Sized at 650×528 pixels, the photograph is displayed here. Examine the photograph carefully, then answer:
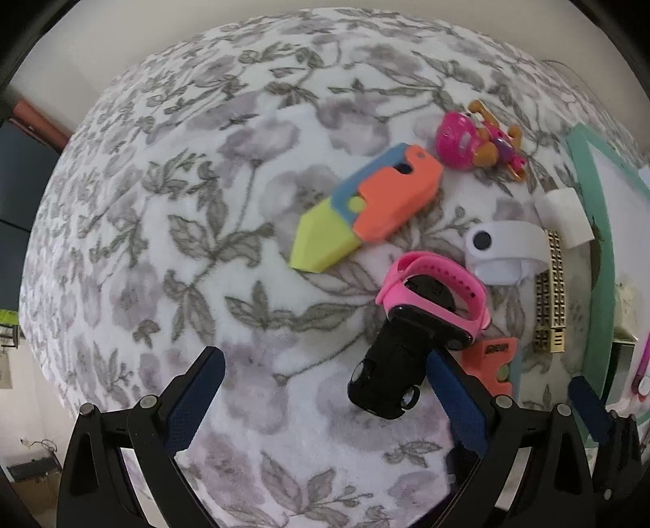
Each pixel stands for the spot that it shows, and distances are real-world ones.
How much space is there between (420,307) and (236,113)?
0.708 ft

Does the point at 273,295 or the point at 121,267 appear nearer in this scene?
the point at 273,295

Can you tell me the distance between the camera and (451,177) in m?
0.15

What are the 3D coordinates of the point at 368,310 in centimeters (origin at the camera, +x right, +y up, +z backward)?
(2.6, -1.8, -14.2)

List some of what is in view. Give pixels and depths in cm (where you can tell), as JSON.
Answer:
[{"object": "watch", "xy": [437, 298]}, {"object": "car", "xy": [387, 375], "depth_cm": 10.8}]

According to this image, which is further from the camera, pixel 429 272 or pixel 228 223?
pixel 228 223

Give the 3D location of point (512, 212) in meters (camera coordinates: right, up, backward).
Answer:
(0.135, 0.048, -0.137)

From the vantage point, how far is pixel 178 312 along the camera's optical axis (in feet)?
0.52

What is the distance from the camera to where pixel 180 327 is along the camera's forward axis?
0.15m

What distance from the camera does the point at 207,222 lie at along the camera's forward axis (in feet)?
0.54

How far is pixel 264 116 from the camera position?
0.573 feet

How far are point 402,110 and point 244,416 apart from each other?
25.4 cm

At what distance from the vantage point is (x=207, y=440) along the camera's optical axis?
139 mm

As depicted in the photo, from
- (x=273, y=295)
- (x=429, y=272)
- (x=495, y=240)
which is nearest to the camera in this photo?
(x=495, y=240)

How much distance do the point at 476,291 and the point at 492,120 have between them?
5.08 inches

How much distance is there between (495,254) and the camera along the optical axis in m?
0.10

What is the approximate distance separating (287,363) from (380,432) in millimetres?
72

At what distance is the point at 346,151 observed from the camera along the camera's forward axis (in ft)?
0.53
